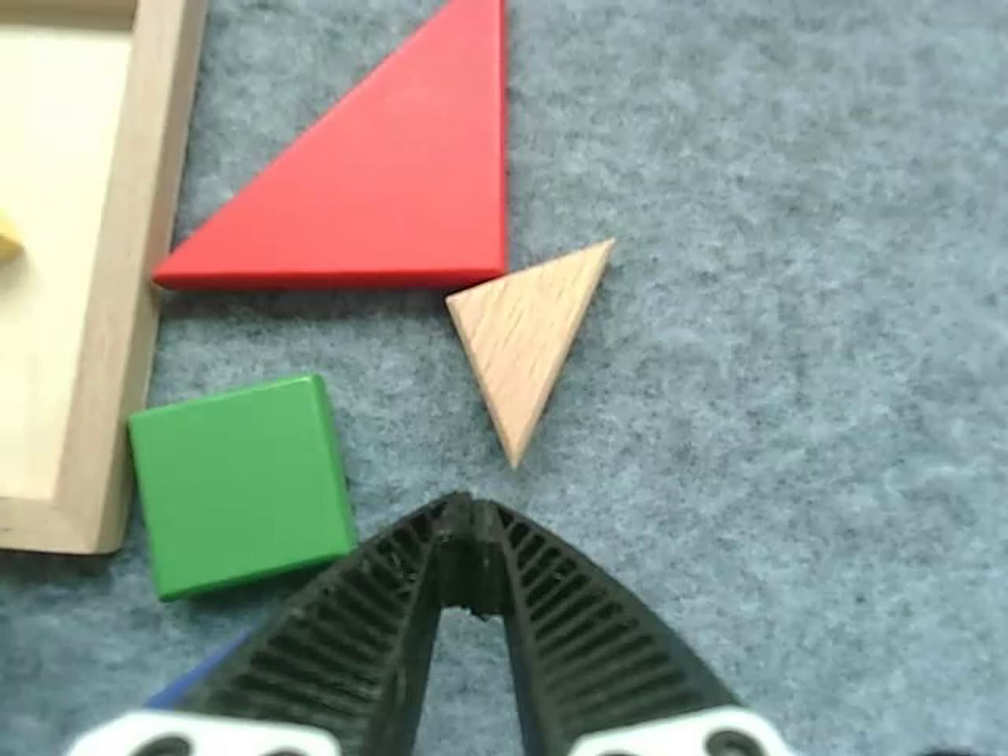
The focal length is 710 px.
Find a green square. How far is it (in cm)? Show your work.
Position in the image: (240, 468)
Edge pixels: (144, 507), (341, 465)
Apparent size = √((341 − 144)² + (507 − 465)²) = 201 px
Real size ≈ 3.5 cm
Distance from the camera = focal length × real size ÷ apparent size = 710 × 3.5 ÷ 201 = 12.4 cm
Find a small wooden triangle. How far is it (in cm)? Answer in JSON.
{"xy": [515, 322], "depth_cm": 13.1}
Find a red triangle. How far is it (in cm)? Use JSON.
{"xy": [386, 196], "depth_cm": 13.7}
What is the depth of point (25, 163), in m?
0.145
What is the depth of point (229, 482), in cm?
12.8
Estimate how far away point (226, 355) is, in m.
0.141
